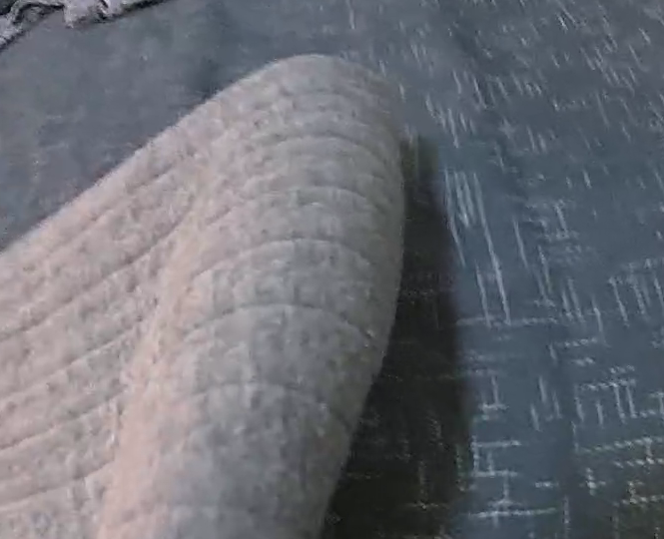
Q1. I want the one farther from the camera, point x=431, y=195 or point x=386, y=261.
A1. point x=431, y=195

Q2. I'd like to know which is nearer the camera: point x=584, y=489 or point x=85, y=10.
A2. point x=584, y=489

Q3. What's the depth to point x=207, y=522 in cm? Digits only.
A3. 8.4

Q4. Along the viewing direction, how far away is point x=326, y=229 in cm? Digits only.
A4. 12.3

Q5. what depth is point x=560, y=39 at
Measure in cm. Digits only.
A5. 20.7

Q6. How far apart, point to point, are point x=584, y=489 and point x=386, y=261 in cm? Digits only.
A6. 6.6

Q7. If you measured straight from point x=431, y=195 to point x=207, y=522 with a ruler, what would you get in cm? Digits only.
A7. 12.4

